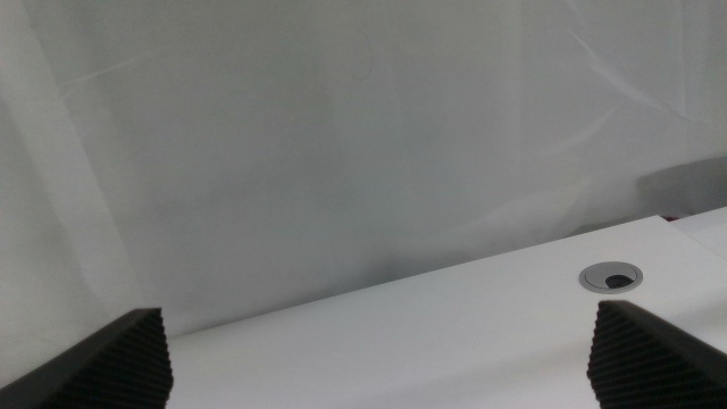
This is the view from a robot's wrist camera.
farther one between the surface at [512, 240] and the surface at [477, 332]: the surface at [512, 240]
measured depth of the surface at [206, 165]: 56.6 centimeters
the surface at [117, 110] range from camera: 53.7 centimeters
